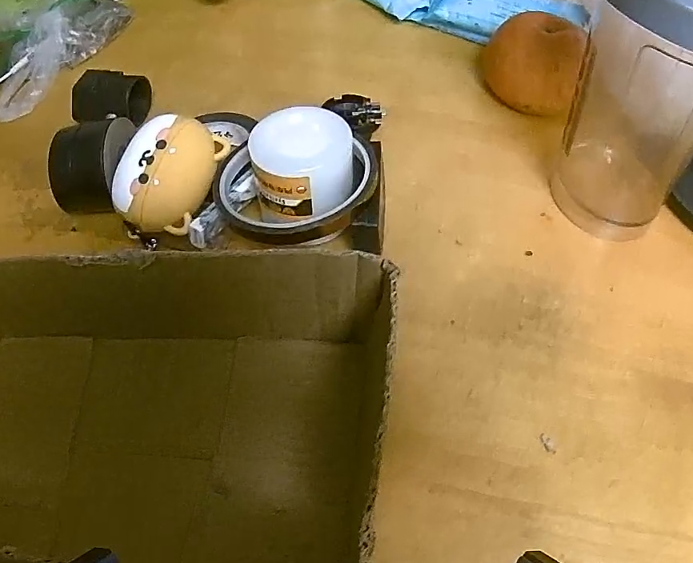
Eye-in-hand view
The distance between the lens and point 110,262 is 26 cm.
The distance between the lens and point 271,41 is 48 cm.
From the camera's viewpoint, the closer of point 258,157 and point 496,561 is point 496,561.
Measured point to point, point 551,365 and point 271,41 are 35 cm apart.
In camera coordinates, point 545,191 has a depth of 38 cm.
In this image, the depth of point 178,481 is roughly 26 cm.
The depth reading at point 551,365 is 30 cm.
